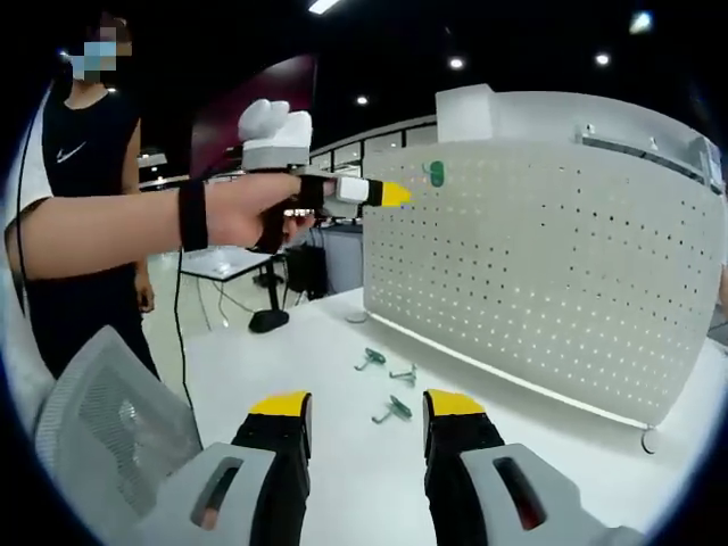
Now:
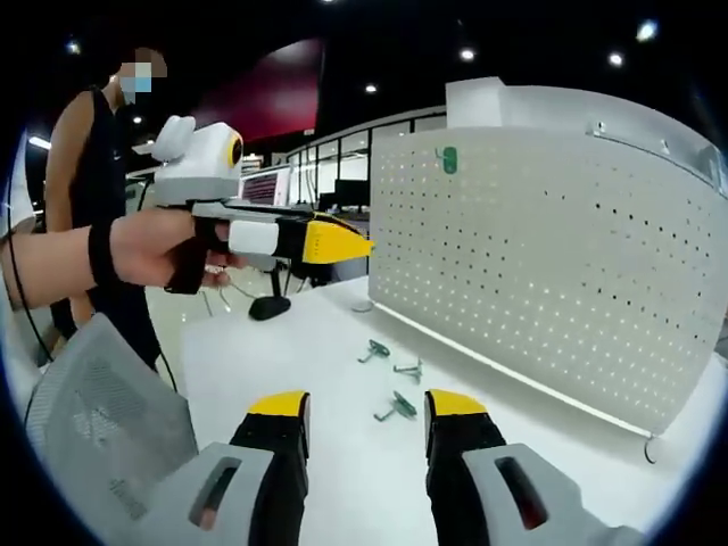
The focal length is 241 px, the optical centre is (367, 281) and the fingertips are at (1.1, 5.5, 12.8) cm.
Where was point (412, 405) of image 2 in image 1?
[408, 407]
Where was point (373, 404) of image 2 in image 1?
[371, 408]
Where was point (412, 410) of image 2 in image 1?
[408, 412]
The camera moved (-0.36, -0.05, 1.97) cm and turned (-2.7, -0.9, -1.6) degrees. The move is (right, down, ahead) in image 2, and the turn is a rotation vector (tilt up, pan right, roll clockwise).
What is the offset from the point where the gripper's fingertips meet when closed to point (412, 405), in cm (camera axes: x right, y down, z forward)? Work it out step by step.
Match in image 1: (408, 407)
Lens distortion: too large to triangulate
Estimated depth ≈ 28.5 cm
Right of the camera ≈ 5.9 cm
Down from the camera ≈ 16.4 cm
From the fingertips = (right, down, depth) - fingertips = (5.9, 16.4, 28.5) - (1.1, 5.5, 12.8) = (4.8, 10.9, 15.7) cm
Would the fingertips close on that exact spot? no
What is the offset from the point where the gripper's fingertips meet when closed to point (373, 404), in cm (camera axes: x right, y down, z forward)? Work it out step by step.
Match in image 1: (371, 408)
Lens distortion: too large to triangulate
Estimated depth ≈ 28.6 cm
Right of the camera ≈ 0.7 cm
Down from the camera ≈ 16.1 cm
From the fingertips = (right, down, depth) - fingertips = (0.7, 16.1, 28.6) - (1.1, 5.5, 12.8) = (-0.4, 10.6, 15.8) cm
Would the fingertips close on that exact spot? no
